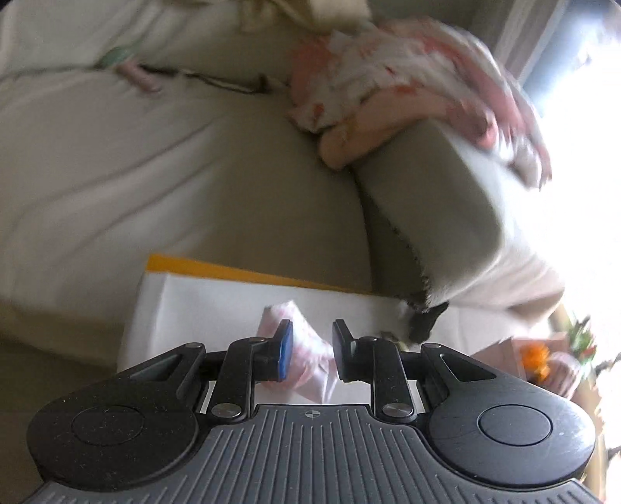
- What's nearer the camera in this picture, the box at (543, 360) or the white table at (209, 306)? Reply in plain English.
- The white table, I think.
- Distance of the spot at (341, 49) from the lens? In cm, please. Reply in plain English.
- 42.3cm from the camera.
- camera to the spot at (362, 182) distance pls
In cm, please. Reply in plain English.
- Approximately 50.0cm.
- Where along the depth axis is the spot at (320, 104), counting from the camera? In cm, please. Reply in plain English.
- I'd say 47.6cm.
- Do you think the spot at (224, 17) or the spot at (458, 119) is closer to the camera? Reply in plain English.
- Pretty sure it's the spot at (458, 119).
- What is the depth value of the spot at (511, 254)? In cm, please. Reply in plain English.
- Roughly 23.8cm.
